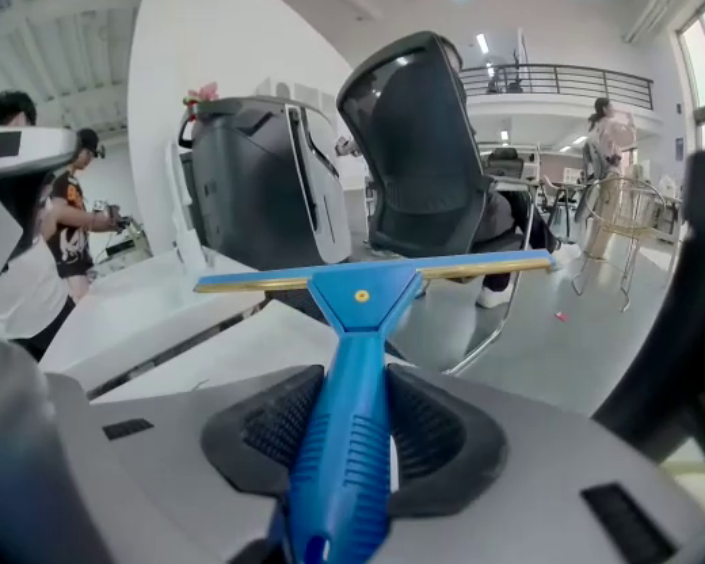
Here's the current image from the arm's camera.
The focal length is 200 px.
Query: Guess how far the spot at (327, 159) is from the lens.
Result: 0.945 meters
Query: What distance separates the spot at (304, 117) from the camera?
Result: 0.759 meters
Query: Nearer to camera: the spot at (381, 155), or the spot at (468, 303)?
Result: the spot at (381, 155)
